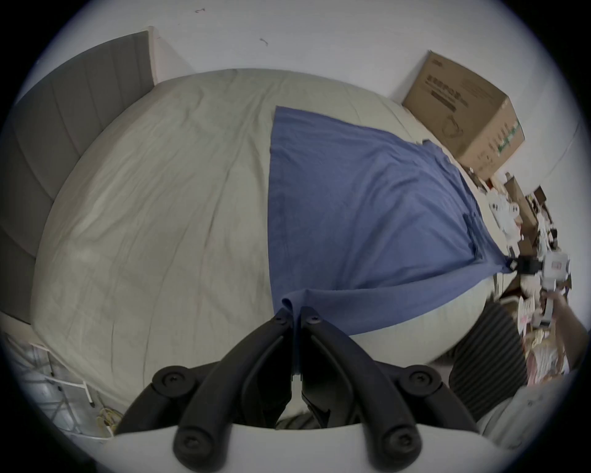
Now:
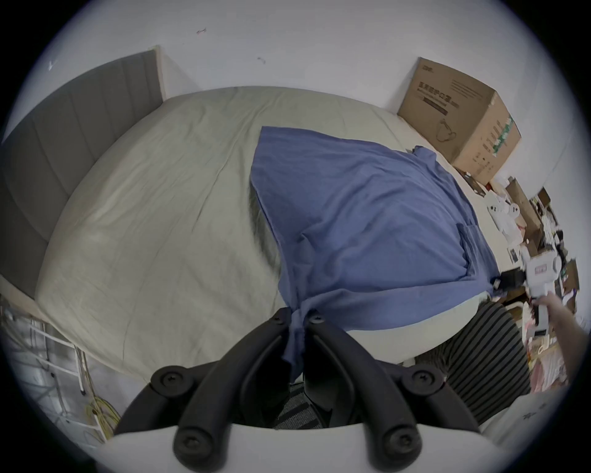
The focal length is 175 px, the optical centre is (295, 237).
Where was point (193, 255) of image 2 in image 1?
[209, 279]
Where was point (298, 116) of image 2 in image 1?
[308, 102]
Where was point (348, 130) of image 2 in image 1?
[362, 121]
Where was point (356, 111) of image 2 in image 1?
[364, 100]
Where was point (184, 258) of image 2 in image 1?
[198, 284]
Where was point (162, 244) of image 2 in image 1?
[167, 265]
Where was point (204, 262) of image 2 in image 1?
[225, 288]
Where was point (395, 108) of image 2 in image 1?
[400, 98]
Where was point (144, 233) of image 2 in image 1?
[142, 250]
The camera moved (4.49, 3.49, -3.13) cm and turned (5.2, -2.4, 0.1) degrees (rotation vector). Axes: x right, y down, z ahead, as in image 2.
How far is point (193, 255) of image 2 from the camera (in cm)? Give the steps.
Match in image 1: (209, 279)
Lens distortion: too large to triangulate
Depth ≈ 18.9 cm
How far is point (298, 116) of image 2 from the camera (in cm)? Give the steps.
Match in image 1: (308, 102)
Lens distortion: too large to triangulate
Depth ≈ 46.2 cm
